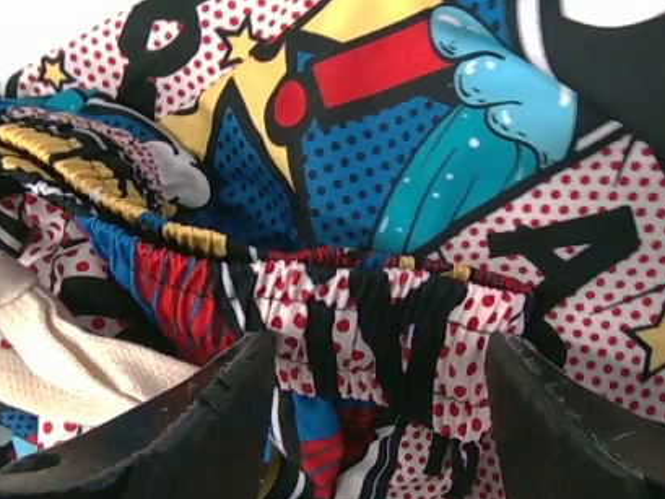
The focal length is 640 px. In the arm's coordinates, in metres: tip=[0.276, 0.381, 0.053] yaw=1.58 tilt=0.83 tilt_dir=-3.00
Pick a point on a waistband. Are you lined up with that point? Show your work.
Waistband: at (360, 280)
Going straight down, the gripper lands at: (377, 347)
Gap right in the picture ≈ -0.002 m
Gap up in the picture ≈ 0.017 m
Picture right, in the arm's axes = (cos(yaw), sin(yaw)) = (cos(1.58), sin(1.58)) = (-0.009, 1.000)
Picture up, in the arm's axes = (-sin(yaw), cos(yaw)) = (-1.000, -0.009)
Move = gap right × picture right + gap up × picture up = -0.002 × (-0.009, 1.000) + 0.017 × (-1.000, -0.009) = (-0.017, -0.002) m
Goal = tip + move = (0.276, 0.381) + (-0.017, -0.002) = (0.259, 0.379) m
Length of the move = √((-0.017)² + (-0.002)²) = 0.017 m
Lined up (within 0.02 m)? 0.017 < 0.02, so yes
